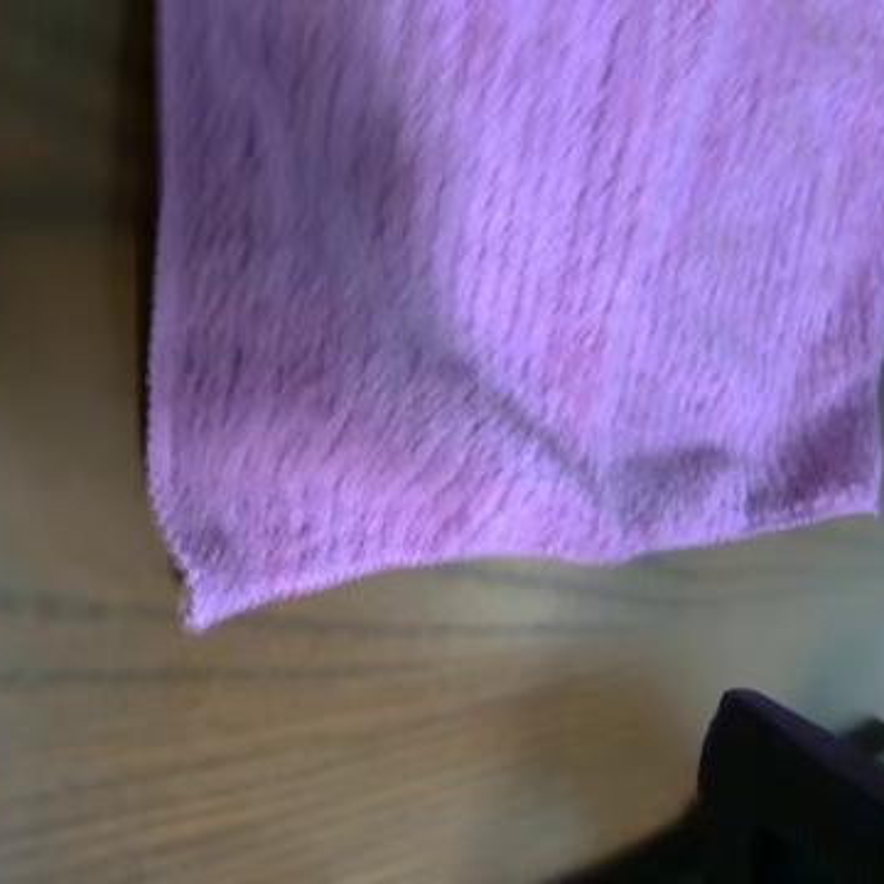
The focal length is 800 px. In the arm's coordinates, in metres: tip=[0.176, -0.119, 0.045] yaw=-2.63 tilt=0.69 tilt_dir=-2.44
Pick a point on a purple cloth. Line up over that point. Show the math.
Purple cloth: at (534, 209)
Where the gripper would land: (104, 543)
Error right in the picture ≈ 0.105 m
Error up in the picture ≈ 0.055 m
Picture right, in the arm's axes = (cos(yaw), sin(yaw)) = (cos(-2.63), sin(-2.63)) = (-0.872, -0.490)
Picture up, in the arm's axes = (-sin(yaw), cos(yaw)) = (0.490, -0.872)
Move = error right × picture right + error up × picture up = 0.105 × (-0.872, -0.490) + 0.055 × (0.490, -0.872) = (-0.065, -0.099) m
Goal = tip + move = (0.176, -0.119) + (-0.065, -0.099) = (0.111, -0.218) m
Length of the move = √((-0.065)² + (-0.099)²) = 0.118 m
Lined up before the move (within 0.02 m)? 0.118 ≥ 0.02, so no
